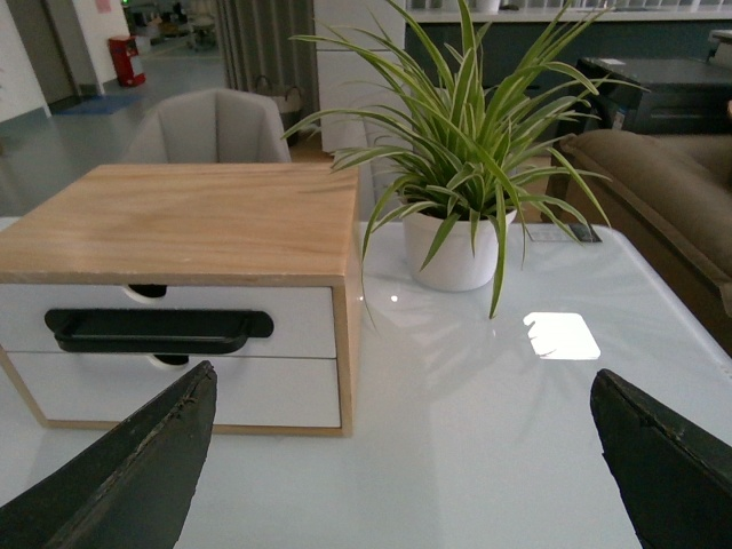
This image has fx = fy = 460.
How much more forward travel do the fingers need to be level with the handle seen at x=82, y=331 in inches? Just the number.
9.4
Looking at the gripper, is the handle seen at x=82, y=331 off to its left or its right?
left
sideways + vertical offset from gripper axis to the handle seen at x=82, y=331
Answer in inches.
9.9 to the left and 6.4 down
